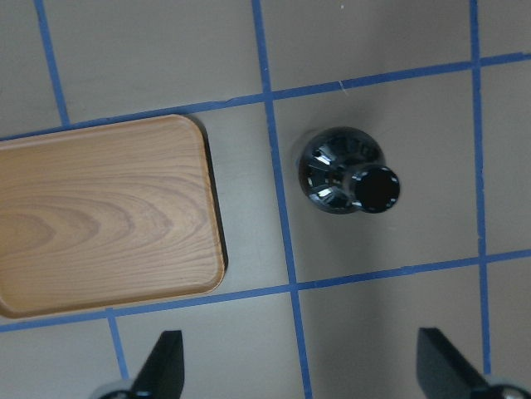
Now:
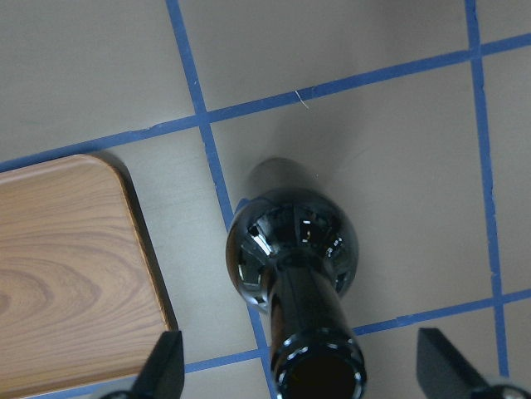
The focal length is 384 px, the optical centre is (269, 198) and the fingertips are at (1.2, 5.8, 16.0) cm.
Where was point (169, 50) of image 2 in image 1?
[248, 43]
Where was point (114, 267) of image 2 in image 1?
[186, 206]
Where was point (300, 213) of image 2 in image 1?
[351, 140]
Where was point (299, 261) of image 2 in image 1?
[354, 162]
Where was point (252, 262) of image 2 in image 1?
[318, 173]
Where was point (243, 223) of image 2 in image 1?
[308, 153]
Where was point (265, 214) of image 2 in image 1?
[325, 142]
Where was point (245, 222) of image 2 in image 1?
[309, 152]
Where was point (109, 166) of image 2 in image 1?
[195, 125]
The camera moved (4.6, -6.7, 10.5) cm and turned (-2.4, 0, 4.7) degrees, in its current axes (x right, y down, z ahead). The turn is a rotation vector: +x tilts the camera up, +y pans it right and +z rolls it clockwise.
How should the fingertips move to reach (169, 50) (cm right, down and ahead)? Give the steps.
Match in image 1: (248, 43)
Lens distortion: small
With the camera's turn undone = (248, 43) rotated by (2.4, 0, -4.7) degrees = (234, 26)
Parallax in x = 234 - 169 = 65 px
Pixels from centre = 234 - 269 = -35 px
Depth = (focal length * move right - pixels from centre * move ahead) / parallax = (384 * 4.6 - (-35) * 10.5) / 65 = (1766.4 - (-367.5)) / 65 = 2133.9 / 65 = 32.8 cm
Right of the camera = (x - centre x) * depth / focal length = (169 - 269) * 32.8 / 384 = -8.5 cm
Down from the camera = (y - centre y) * depth / focal length = (50 - 198) * 32.8 / 384 = -12.6 cm
Offset = (right, down, depth) - fingertips = (-8.5, -12.6, 32.8) - (1.2, 5.8, 16.0) = (-9.7, -18.4, 16.8) cm
If I closed now, would that point be between the fingertips? no
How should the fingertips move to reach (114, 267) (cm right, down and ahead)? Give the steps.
Match in image 1: (186, 206)
Lens distortion: small
With the camera's turn undone = (186, 206) rotated by (2.4, 0, -4.7) degrees = (186, 197)
Parallax in x = 186 - 114 = 72 px
Pixels from centre = 186 - 269 = -83 px
Depth = (focal length * move right - pixels from centre * move ahead) / parallax = (384 * 4.6 - (-83) * 10.5) / 72 = (1766.4 - (-871.5)) / 72 = 2637.9 / 72 = 36.6 cm
Right of the camera = (x - centre x) * depth / focal length = (114 - 269) * 36.6 / 384 = -14.8 cm
Down from the camera = (y - centre y) * depth / focal length = (267 - 198) * 36.6 / 384 = 6.6 cm
Offset = (right, down, depth) - fingertips = (-14.8, 6.6, 36.6) - (1.2, 5.8, 16.0) = (-16.0, 0.8, 20.6) cm
If I closed now, would that point be between the fingertips? no
